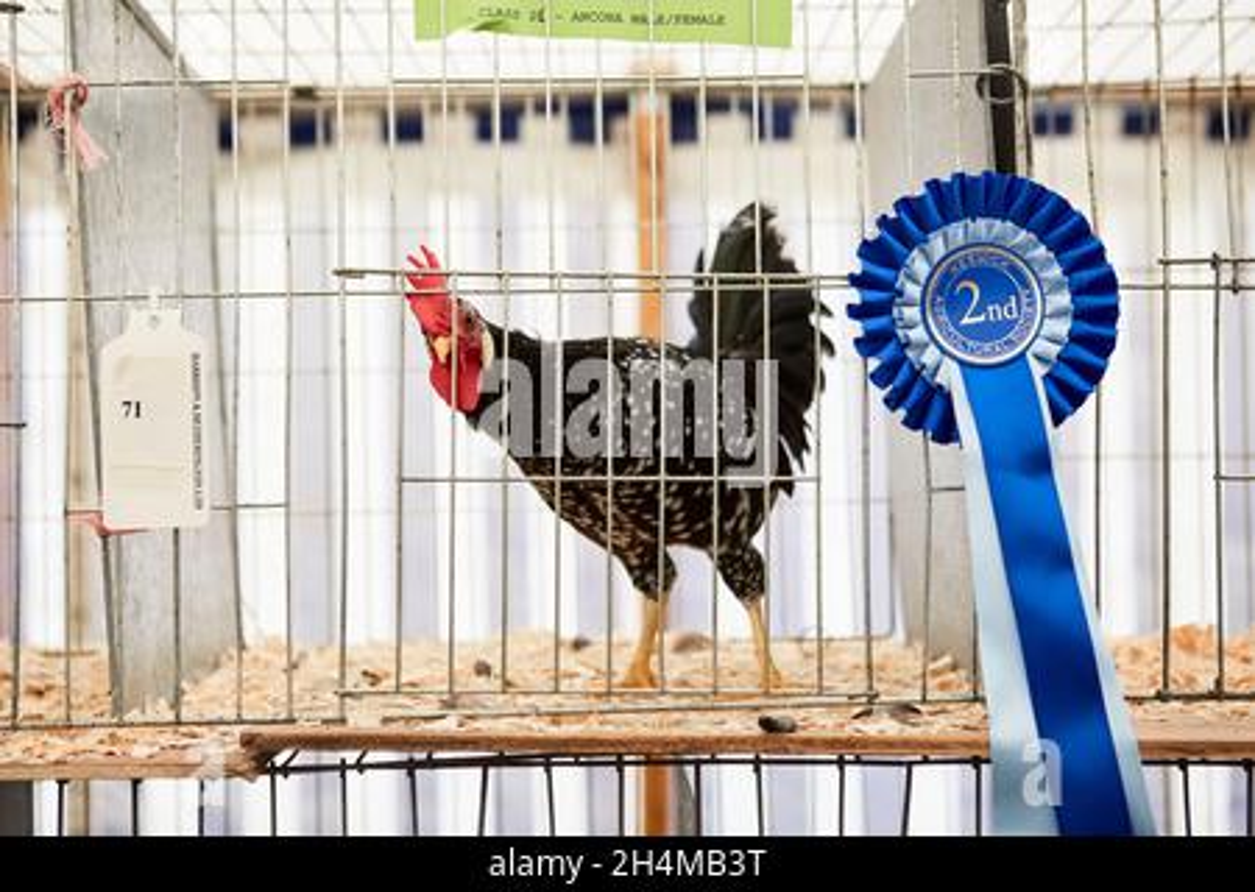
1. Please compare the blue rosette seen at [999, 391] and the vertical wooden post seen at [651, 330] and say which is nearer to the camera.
The blue rosette, I think.
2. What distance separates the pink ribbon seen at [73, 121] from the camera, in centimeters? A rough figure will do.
Looks like 103 centimeters.
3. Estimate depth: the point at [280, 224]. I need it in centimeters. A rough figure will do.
The depth is 157 centimeters.
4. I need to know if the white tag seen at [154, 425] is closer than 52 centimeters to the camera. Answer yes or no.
No
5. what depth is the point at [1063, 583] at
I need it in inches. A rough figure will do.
Its depth is about 35 inches.
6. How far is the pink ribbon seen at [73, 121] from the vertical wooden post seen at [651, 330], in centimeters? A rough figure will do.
Best guess: 61 centimeters.
